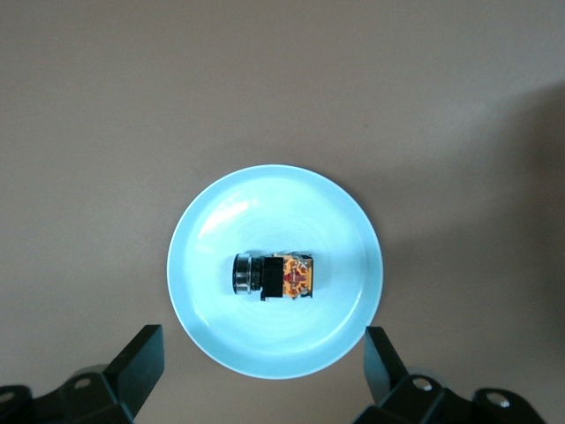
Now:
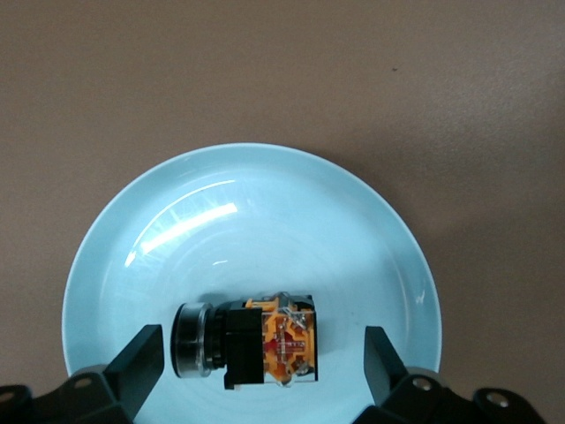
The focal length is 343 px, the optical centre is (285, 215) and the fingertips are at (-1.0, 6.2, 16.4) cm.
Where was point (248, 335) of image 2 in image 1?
[275, 270]
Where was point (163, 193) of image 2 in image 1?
[226, 191]
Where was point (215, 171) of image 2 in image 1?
[258, 179]
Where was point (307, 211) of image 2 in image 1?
[311, 205]
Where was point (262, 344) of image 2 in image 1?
[283, 276]
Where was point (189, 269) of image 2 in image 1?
[239, 235]
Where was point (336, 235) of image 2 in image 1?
[327, 220]
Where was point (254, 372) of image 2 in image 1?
[277, 291]
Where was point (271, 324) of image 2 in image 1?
[288, 265]
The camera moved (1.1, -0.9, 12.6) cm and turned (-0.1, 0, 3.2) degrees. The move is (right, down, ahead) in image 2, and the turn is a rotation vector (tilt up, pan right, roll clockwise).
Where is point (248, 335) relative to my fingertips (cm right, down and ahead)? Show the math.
In image 1: (275, 270)
Lens distortion: small
With the camera's turn undone = (275, 270) rotated by (0.1, 0, -3.2) degrees = (278, 270)
Parallax in y = 270 - 335 = -65 px
Pixels from centre = 270 - 215 = 55 px
Depth = (focal length * move down - pixels from centre * move ahead) / parallax = (343 * (-0.9) - 55 * 12.6) / (-65) = (-308.7 - 693) / (-65) = -1001.7 / (-65) = 15.4 cm
Right of the camera = (x - centre x) * depth / focal length = (248 - 285) * 15.4 / 343 = -1.7 cm
Down from the camera = (y - centre y) * depth / focal length = (335 - 215) * 15.4 / 343 = 5.4 cm
Offset = (right, down, depth) - fingertips = (-1.7, 5.4, 15.4) - (-1.0, 6.2, 16.4) = (-0.7, -0.8, -1.0) cm
Between the fingers? yes
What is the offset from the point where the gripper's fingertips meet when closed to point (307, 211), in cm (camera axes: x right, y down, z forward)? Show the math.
In image 1: (311, 205)
Lens distortion: small
With the camera's turn undone = (311, 205) rotated by (0.1, 0, -3.2) degrees = (310, 203)
Parallax in y = 203 - 211 = -8 px, too small to triangulate
Depth: about 17.2 cm
Right of the camera = (x - centre x) * depth / focal length = (307 - 285) * 17.2 / 343 = 1.1 cm
Down from the camera = (y - centre y) * depth / focal length = (211 - 215) * 17.2 / 343 = -0.2 cm
Offset = (right, down, depth) - fingertips = (1.1, -0.2, 17.2) - (-1.0, 6.2, 16.4) = (2.1, -6.4, 0.8) cm
Between the fingers? no
